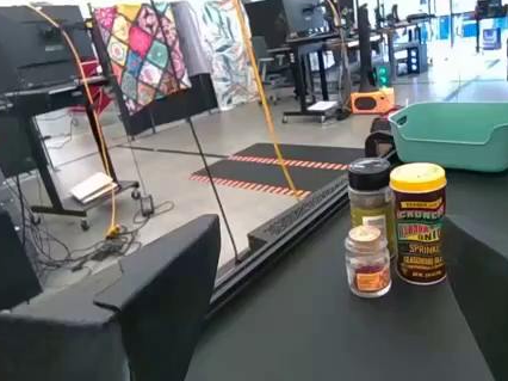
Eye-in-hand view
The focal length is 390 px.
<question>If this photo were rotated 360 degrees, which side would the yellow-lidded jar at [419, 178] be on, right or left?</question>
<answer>right</answer>
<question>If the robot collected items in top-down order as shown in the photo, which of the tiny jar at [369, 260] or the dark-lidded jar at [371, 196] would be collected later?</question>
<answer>the tiny jar</answer>
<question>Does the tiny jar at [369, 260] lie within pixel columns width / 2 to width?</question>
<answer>yes</answer>
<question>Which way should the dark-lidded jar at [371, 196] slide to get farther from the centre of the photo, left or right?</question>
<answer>right</answer>
